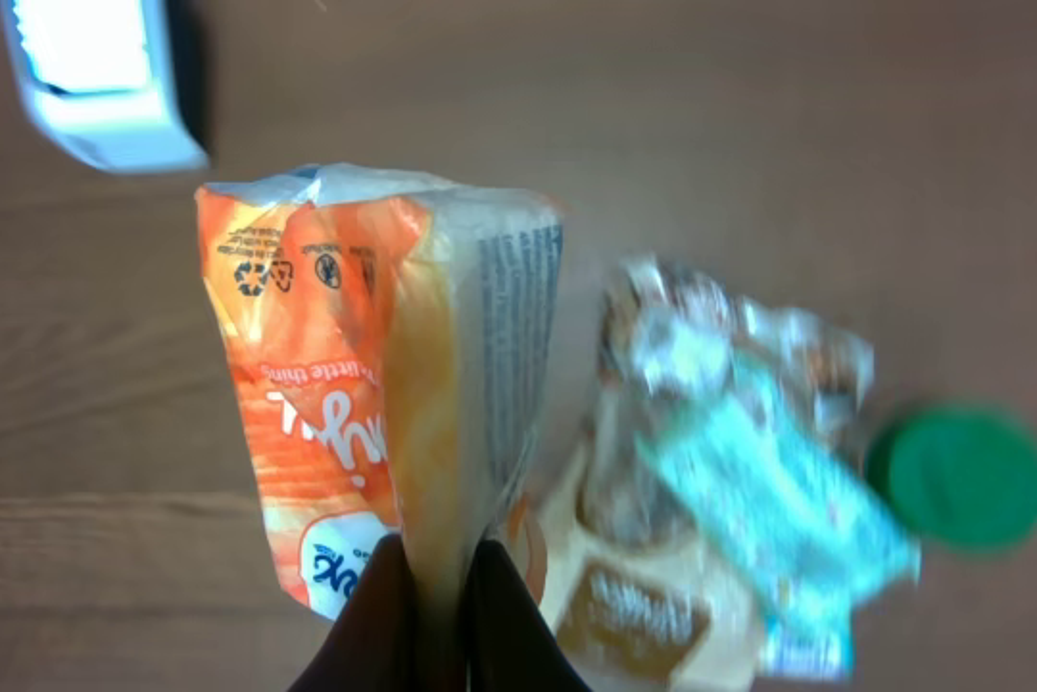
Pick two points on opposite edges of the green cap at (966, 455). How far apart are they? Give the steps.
Real size ~ 6.1 cm
Edges: (936, 537), (983, 409)
Size in the image = sqrt((983 - 936)**2 + (537 - 409)**2) = 136 px
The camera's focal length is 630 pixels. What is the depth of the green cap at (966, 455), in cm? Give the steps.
Depth = focal length * real size / size in the image = 630 * 6.1 / 136 = 28.3 cm
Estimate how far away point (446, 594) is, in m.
0.08
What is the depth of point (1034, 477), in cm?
27.1
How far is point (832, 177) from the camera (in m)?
0.37
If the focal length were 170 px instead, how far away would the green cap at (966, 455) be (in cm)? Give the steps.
Depth = focal length * real size / size in the image = 170 * 6.1 / 136 = 7.6 cm
